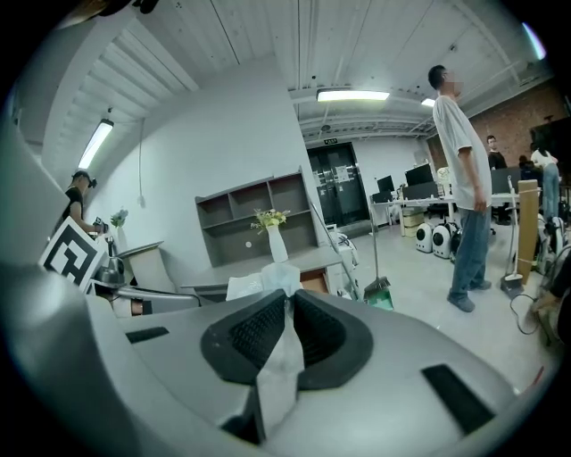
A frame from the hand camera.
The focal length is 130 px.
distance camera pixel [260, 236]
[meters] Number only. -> 1.11
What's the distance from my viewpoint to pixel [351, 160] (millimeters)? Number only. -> 3660
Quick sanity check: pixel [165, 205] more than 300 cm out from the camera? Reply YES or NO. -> NO.
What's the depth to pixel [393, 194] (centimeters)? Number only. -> 257
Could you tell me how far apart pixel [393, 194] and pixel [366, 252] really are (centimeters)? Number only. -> 155
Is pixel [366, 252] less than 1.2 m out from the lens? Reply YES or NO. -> NO.
